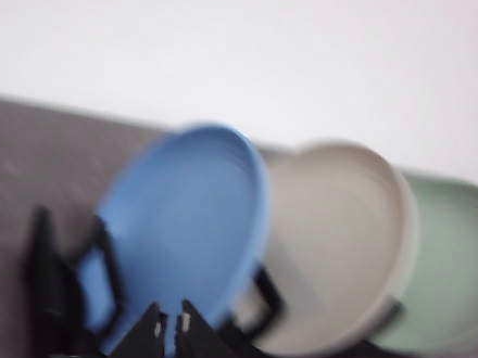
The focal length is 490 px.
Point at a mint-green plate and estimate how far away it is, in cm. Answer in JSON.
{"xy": [454, 266], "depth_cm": 50.4}
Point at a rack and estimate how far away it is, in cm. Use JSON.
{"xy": [53, 296], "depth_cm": 37.1}
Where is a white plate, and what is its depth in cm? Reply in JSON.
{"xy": [341, 247], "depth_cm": 44.2}
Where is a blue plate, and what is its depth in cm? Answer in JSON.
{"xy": [188, 226], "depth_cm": 40.8}
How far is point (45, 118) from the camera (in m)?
0.687
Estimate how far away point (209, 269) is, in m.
0.362
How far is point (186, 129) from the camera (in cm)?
43.2
